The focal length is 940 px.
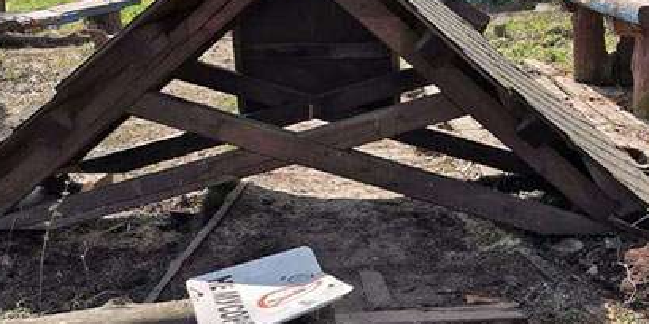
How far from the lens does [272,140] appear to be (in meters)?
5.01

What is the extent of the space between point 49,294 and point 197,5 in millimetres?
1654

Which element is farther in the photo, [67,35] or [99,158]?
[67,35]

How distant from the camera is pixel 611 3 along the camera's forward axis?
25.8 feet

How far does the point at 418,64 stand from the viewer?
15.6 ft

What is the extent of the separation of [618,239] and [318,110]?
199 centimetres

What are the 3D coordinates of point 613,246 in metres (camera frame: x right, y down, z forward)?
(1.53, 0.45, 4.92)

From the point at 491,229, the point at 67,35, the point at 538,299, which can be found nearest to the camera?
the point at 538,299

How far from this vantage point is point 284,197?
20.8 feet

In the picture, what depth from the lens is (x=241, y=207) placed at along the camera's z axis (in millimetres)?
6094

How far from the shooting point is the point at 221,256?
17.3ft

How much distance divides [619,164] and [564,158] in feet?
1.39

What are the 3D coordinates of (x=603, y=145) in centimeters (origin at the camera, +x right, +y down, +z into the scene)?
(166, -10, 551)

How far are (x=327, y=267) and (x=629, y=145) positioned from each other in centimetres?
308

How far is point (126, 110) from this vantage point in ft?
16.3

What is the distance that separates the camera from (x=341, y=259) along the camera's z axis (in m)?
5.25

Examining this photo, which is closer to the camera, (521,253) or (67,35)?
(521,253)

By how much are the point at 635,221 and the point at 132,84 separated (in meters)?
2.75

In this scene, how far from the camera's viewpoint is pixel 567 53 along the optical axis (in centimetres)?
1109

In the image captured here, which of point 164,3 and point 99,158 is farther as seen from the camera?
point 99,158

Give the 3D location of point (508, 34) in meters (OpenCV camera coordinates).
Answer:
(2.44, -1.69, 12.28)

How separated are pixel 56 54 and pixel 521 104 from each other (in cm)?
884

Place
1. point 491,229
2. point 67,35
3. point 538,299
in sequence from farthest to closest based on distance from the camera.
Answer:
point 67,35 → point 491,229 → point 538,299
